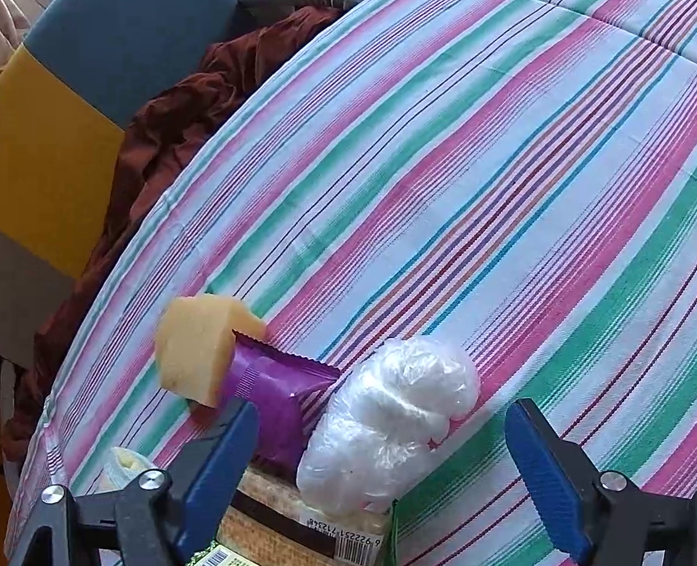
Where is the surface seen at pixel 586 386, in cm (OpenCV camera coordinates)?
(8.6, 3.8, 11.5)

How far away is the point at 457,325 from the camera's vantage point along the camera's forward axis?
0.153 metres

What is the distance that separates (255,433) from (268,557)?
0.076m

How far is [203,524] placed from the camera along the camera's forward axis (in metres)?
0.067

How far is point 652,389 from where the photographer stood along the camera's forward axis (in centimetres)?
10.1

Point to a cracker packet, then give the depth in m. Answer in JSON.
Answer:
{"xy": [296, 526], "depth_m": 0.126}

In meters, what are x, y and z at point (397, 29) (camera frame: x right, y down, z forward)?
(0.035, -0.211, 0.262)

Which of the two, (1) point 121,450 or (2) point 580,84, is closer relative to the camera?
(2) point 580,84

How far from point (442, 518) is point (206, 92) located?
0.538 meters

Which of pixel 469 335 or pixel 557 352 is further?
pixel 469 335

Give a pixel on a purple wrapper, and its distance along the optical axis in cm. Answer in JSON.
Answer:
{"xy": [278, 392], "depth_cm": 15.2}

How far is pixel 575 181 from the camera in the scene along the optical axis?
0.482 ft

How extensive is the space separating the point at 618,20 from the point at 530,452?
0.276 metres

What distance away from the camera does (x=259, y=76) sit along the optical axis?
0.449 metres

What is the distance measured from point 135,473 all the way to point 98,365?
16.0 centimetres

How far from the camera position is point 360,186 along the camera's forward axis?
0.211m

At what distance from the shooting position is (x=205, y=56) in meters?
0.500

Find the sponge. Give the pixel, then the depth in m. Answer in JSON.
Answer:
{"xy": [197, 354], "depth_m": 0.177}

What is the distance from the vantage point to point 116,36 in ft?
1.818

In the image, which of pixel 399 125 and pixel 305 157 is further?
pixel 305 157
